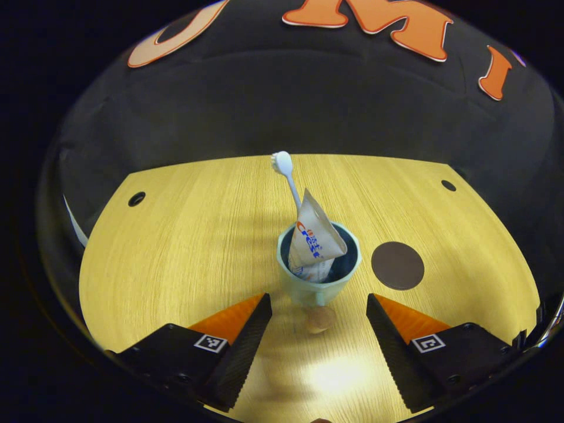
> How far does the spot at pixel column 160, row 235 lie from the point of view of this shot?
A. 31.9 cm
B. 20.2 cm
A
> Find the distance between the spot at pixel column 312, row 131 and the spot at pixel column 408, row 192.
A. 14.5 cm
B. 3.6 cm
C. 29.2 cm
D. 7.2 cm
C
> what is distance of the spot at pixel column 408, row 192 to the camera
A. 25.4 cm
B. 38.4 cm
B
> I want to know how far the spot at pixel column 278, row 296 is from the camera.
A. 23.5 cm
B. 12.7 cm
A
> What's nearer the camera in this picture, the spot at pixel column 277, row 223 or the spot at pixel column 312, row 131?
A. the spot at pixel column 312, row 131
B. the spot at pixel column 277, row 223
B
